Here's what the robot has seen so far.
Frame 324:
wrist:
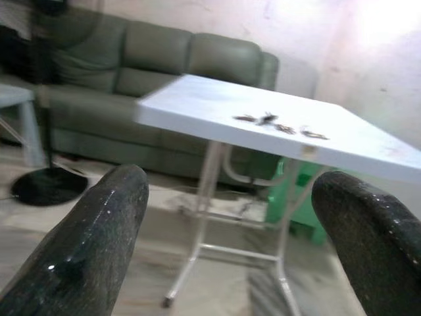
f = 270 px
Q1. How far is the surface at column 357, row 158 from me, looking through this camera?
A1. 601 mm

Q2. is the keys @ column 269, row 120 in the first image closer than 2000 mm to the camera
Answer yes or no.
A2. yes

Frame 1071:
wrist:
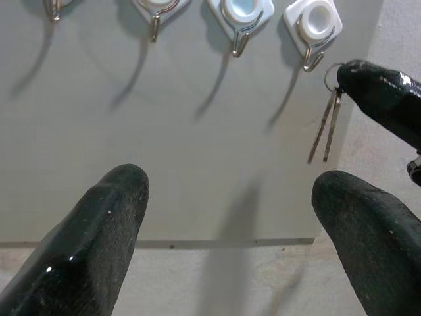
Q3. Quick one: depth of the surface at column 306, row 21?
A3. 216 mm

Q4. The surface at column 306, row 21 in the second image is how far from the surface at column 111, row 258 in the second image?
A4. 226 mm

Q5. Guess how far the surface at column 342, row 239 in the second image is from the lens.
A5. 84 mm

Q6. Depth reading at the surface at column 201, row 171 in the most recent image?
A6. 238 mm

